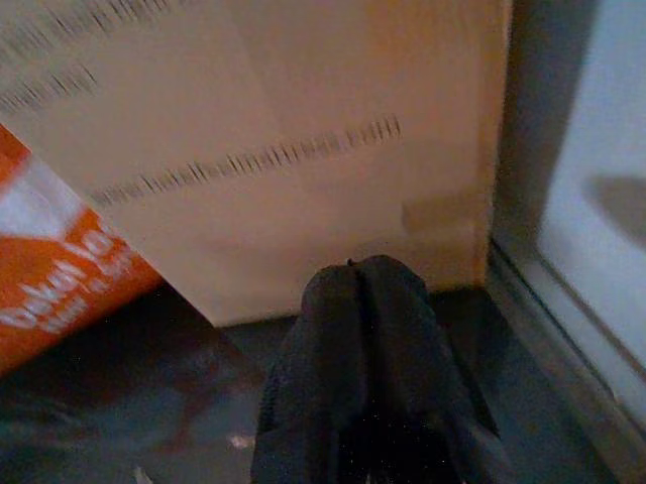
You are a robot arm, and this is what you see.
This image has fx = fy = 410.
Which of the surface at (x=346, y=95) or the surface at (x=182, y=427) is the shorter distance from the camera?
surface at (x=346, y=95)
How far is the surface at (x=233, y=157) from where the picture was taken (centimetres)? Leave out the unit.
15.8
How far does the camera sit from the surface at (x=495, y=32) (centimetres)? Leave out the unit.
12.4
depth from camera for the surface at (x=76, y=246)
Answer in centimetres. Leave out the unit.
22.7
